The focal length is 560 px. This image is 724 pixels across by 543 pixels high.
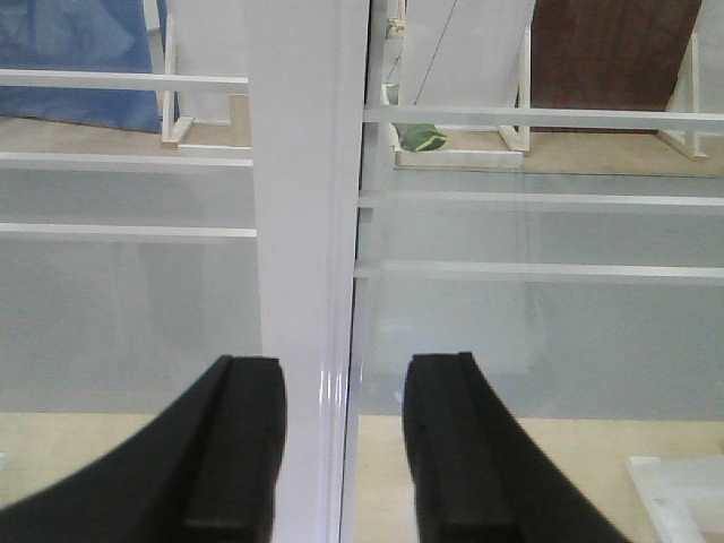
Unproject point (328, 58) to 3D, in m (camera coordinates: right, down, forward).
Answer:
(-0.015, -0.128, 0.371)

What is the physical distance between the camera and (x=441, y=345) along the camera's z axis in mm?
603

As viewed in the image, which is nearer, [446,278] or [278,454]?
[278,454]

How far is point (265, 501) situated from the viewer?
0.253 feet

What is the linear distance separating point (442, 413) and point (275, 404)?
0.094 ft

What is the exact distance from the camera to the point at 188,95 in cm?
42.5

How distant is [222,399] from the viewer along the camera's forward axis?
0.096 m

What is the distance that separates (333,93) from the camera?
385 mm

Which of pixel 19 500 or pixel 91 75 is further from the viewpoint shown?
pixel 91 75

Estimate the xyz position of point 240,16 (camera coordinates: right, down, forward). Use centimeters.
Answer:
(-7.5, -15.9, 37.8)

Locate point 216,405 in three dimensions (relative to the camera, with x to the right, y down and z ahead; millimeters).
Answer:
(-23, 26, 94)

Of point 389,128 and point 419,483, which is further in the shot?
point 389,128

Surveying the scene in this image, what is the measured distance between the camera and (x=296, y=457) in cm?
61.8

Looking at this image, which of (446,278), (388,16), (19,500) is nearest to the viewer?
(19,500)

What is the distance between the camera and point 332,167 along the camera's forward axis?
417mm

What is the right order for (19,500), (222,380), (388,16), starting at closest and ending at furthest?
(19,500) → (222,380) → (388,16)

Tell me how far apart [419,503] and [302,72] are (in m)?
0.327

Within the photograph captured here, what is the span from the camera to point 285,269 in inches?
18.59

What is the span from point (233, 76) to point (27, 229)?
23.8 cm

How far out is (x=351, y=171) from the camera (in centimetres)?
42.1

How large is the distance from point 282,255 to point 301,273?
0.079 feet

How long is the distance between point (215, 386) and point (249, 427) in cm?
1.2
